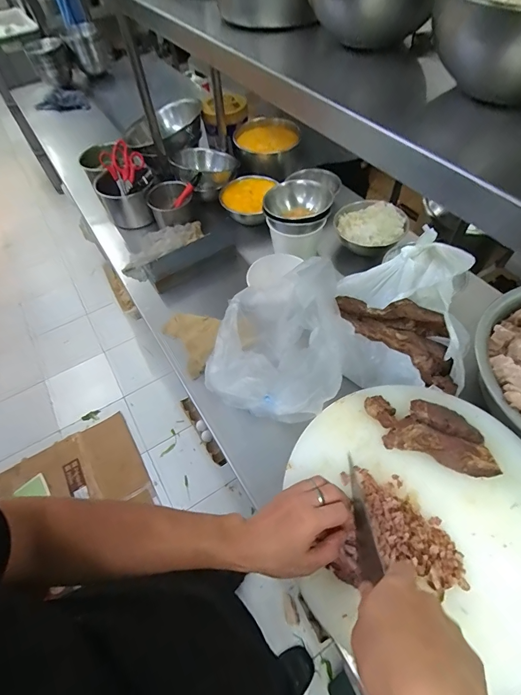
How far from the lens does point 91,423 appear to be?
1.644 m

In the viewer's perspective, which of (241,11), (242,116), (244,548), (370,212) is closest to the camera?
(244,548)

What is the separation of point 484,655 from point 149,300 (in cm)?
81.9

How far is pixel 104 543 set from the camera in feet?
1.150

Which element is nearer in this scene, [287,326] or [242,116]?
[287,326]

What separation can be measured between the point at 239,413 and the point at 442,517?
364 millimetres

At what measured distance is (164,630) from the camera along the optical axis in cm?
35.0

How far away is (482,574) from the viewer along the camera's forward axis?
1.366ft

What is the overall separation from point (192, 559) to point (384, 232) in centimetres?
75.0

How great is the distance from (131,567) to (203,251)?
0.714 metres

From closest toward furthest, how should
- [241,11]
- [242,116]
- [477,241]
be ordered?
[241,11], [242,116], [477,241]

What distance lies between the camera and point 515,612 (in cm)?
39.2

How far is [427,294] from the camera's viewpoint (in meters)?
0.670

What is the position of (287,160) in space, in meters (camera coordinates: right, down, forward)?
(0.090, -0.611, 1.155)

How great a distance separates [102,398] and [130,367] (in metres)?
0.236

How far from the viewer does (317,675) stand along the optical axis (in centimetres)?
109.2

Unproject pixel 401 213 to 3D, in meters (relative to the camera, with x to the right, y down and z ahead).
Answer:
(0.334, -0.317, 0.840)

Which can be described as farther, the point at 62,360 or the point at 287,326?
the point at 62,360

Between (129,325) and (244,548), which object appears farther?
(129,325)

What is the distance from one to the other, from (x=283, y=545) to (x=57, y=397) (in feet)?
5.951

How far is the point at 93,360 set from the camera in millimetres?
1868

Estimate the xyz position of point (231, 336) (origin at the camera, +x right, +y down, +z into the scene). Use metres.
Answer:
(-0.051, -0.019, 0.609)

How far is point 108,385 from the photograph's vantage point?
1.859m
